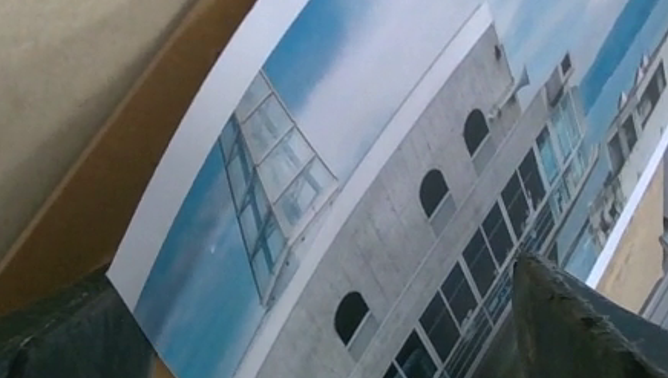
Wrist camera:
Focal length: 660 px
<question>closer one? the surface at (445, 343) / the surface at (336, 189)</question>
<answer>The surface at (336, 189)</answer>
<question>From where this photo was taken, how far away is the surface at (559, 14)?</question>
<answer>Around 29.8cm</answer>
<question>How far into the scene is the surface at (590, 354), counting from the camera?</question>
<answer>Around 9.5cm</answer>
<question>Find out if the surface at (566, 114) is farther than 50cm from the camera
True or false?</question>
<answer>False</answer>
